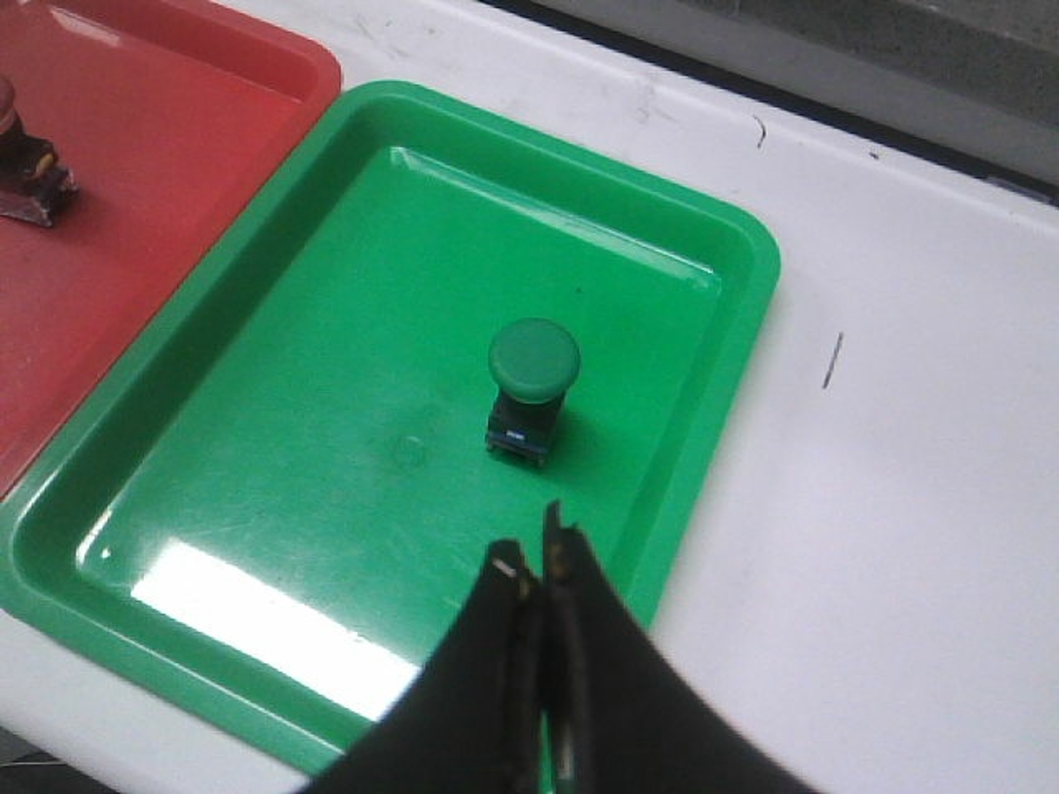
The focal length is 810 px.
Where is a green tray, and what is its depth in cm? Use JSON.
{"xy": [255, 528], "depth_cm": 36.2}
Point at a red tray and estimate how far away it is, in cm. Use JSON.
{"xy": [171, 103], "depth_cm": 47.8}
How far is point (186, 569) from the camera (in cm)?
35.0
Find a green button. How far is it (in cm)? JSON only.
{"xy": [535, 356], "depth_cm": 33.1}
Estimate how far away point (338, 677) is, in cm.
33.5
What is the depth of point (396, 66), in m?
0.512
